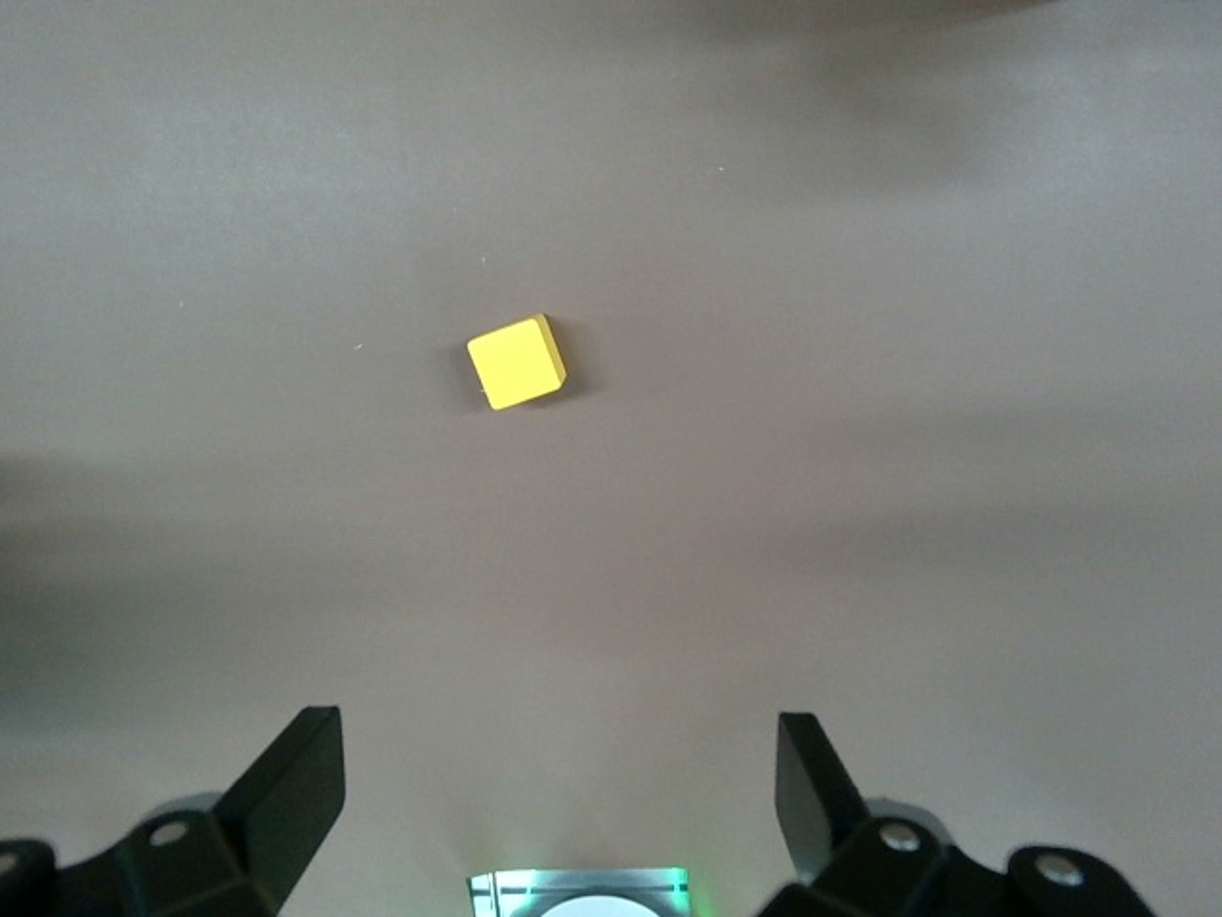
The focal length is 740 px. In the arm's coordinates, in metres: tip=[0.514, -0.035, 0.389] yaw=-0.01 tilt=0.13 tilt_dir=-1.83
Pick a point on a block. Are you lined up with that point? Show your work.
Block: pixel (518, 362)
Spot straight below the gripper: (612, 415)
Error right in the image ≈ -0.060 m
Error up in the image ≈ 0.044 m
Image right, in the arm's axes = (cos(yaw), sin(yaw)) = (cos(-0.01), sin(-0.01)) = (1.000, -0.010)
Image up, in the arm's axes = (-sin(yaw), cos(yaw)) = (0.010, 1.000)
Move = error right × image right + error up × image up = -0.060 × (1.000, -0.010) + 0.044 × (0.010, 1.000) = (-0.060, 0.045) m
Goal = tip + move = (0.514, -0.035) + (-0.060, 0.045) = (0.454, 0.010) m
Length of the move = √((-0.060)² + 0.045²) = 0.075 m
Lined up (within 0.02 m)? 0.075 ≥ 0.02, so no
